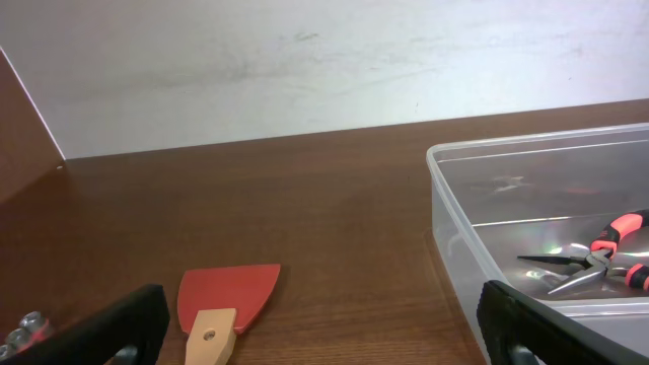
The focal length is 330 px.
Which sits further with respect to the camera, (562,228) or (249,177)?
(249,177)

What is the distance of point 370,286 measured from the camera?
0.305m

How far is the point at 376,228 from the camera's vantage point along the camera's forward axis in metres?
0.373

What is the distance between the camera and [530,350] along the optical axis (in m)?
0.073

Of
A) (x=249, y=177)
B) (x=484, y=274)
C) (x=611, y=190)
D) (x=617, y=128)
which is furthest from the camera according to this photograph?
(x=249, y=177)

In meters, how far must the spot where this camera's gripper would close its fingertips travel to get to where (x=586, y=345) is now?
0.061

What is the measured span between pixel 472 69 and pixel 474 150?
326 mm

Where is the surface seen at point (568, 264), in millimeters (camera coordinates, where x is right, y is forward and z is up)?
(221, 296, -73)

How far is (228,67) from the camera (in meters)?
0.560

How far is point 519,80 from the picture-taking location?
22.62 inches

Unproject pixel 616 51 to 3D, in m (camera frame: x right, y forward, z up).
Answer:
(0.489, 0.549, 0.223)

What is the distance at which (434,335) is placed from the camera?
257mm

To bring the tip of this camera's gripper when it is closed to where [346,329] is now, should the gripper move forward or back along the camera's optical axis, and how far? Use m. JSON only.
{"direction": "forward", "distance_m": 0.175}

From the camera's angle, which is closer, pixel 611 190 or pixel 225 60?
pixel 611 190

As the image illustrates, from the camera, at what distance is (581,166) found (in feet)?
1.041

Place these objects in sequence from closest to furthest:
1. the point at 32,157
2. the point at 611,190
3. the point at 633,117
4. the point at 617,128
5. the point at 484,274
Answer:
the point at 484,274 → the point at 617,128 → the point at 611,190 → the point at 633,117 → the point at 32,157

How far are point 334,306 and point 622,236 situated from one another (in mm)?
273

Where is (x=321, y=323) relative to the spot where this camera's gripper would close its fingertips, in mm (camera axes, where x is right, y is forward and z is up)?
(-2, 182, -85)

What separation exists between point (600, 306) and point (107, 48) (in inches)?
27.29

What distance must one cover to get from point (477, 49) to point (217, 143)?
1.615 feet

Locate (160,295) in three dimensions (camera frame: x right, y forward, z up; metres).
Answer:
(-0.047, 0.093, -0.032)

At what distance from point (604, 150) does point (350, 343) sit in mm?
295

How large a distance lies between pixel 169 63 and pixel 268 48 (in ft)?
0.561

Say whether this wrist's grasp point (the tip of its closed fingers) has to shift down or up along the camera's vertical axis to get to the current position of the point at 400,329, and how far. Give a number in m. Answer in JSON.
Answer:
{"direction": "down", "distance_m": 0.084}

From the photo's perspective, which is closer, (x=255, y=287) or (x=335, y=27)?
(x=255, y=287)

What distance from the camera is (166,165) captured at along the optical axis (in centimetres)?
57.9

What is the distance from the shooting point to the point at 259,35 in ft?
1.758
